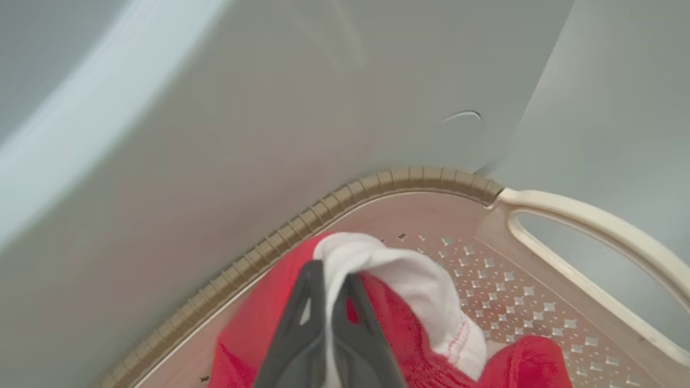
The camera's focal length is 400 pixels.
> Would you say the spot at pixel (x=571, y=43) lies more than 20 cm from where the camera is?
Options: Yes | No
Yes
